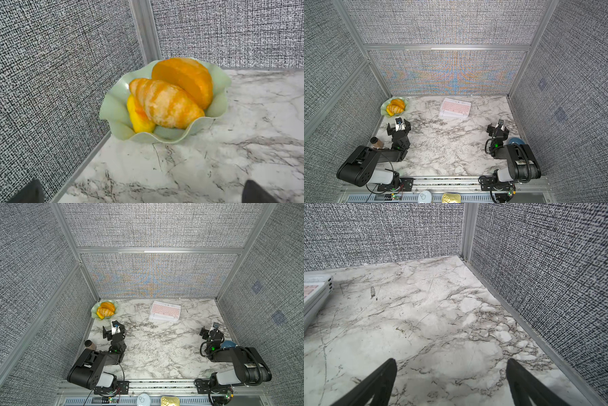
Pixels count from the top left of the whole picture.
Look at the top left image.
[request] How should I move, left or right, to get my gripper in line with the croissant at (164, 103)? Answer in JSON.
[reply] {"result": "right"}
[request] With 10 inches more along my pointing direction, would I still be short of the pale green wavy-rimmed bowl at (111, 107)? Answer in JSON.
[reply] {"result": false}
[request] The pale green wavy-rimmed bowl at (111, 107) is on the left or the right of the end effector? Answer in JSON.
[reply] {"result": "left"}
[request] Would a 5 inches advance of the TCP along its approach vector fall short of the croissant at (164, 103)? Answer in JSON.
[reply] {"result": true}
